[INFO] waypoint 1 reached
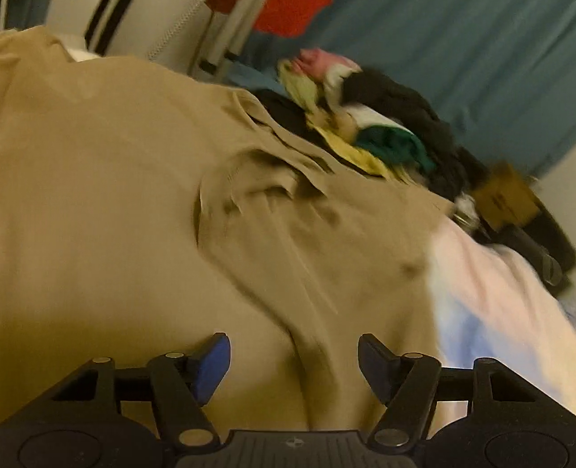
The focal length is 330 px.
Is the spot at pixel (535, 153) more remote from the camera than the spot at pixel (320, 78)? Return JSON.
{"result": true}
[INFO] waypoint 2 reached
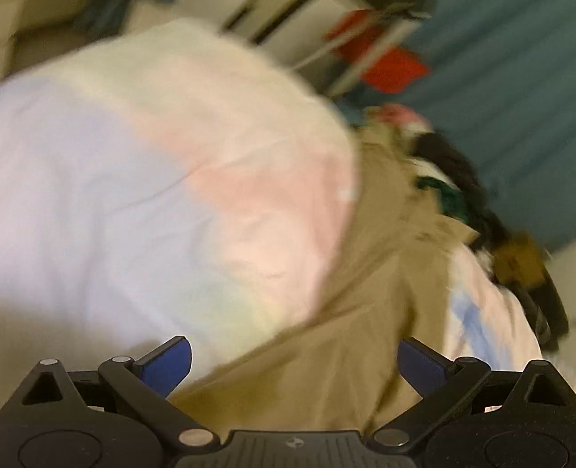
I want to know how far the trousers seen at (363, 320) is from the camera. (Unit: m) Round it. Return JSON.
{"result_m": 0.3}
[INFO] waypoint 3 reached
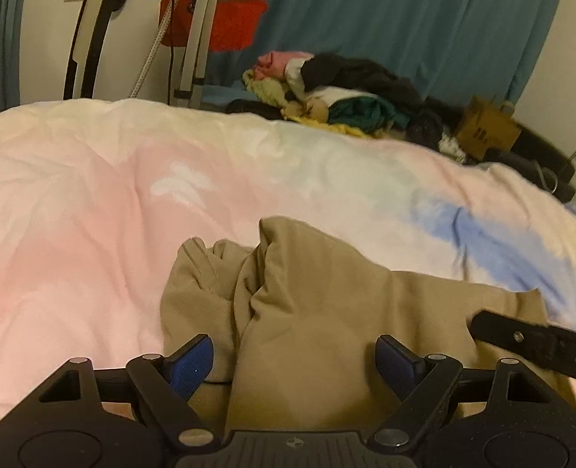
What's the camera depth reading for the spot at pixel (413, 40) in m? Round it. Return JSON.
{"result_m": 1.3}
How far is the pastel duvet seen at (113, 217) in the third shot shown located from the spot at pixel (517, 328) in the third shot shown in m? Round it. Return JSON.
{"result_m": 0.3}
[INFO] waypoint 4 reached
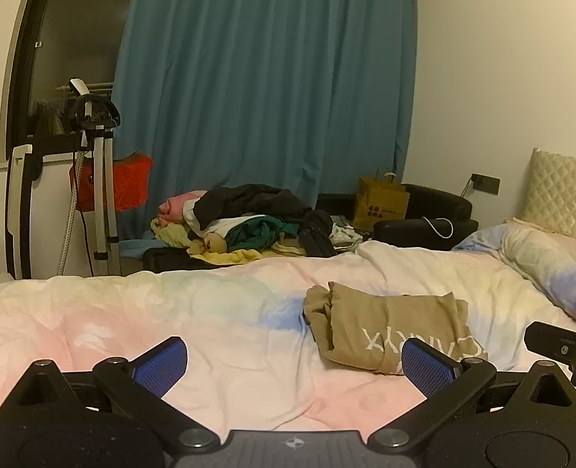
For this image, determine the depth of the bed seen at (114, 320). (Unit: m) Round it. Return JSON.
{"result_m": 0.5}
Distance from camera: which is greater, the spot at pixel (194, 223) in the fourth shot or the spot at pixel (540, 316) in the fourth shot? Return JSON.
{"result": "spot at pixel (194, 223) in the fourth shot"}
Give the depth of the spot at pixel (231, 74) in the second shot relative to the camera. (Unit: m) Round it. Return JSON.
{"result_m": 0.4}
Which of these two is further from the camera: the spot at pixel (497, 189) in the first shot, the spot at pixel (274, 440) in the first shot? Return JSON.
{"result": "spot at pixel (497, 189) in the first shot"}
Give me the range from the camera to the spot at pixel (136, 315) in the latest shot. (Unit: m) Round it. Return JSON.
{"result_m": 0.6}
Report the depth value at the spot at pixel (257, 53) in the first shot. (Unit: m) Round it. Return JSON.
{"result_m": 1.1}
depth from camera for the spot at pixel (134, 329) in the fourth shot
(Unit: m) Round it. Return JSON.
{"result_m": 0.5}
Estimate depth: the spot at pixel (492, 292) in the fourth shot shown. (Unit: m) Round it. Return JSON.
{"result_m": 0.8}
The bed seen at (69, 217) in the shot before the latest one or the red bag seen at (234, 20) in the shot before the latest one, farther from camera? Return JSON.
{"result": "red bag"}
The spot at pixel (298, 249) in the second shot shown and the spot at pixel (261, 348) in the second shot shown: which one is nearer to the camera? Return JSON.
{"result": "spot at pixel (261, 348) in the second shot shown"}
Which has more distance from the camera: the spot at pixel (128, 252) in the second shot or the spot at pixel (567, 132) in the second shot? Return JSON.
{"result": "spot at pixel (567, 132) in the second shot"}
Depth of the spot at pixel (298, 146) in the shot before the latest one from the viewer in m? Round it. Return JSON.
{"result_m": 0.5}
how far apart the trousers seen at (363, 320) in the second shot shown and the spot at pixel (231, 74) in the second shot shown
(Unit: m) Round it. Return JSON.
{"result_m": 0.4}
